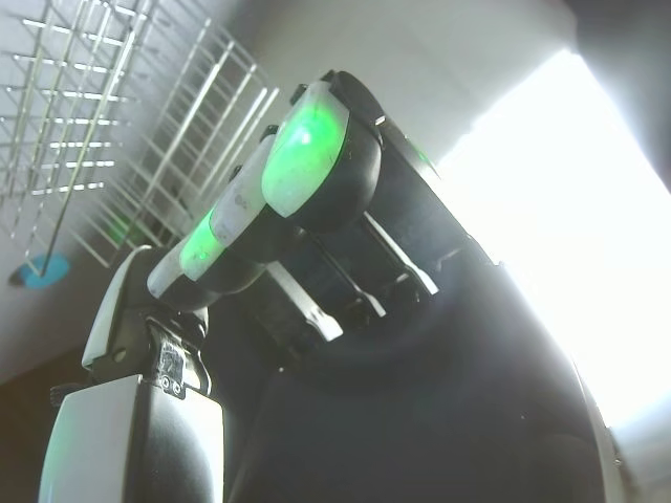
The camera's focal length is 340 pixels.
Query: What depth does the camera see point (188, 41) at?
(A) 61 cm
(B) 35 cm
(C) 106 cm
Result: B
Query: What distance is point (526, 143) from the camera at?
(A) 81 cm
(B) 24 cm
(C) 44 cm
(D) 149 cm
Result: C
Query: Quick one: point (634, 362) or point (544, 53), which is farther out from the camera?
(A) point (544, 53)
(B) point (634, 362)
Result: B
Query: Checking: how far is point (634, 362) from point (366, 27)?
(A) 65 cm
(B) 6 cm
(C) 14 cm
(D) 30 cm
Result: A
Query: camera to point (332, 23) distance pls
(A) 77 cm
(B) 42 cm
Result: B
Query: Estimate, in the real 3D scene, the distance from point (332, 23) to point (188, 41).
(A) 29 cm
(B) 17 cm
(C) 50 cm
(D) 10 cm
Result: B
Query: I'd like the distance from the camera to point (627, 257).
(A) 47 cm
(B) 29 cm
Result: A
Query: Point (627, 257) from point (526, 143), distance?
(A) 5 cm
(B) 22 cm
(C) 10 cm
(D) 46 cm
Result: B
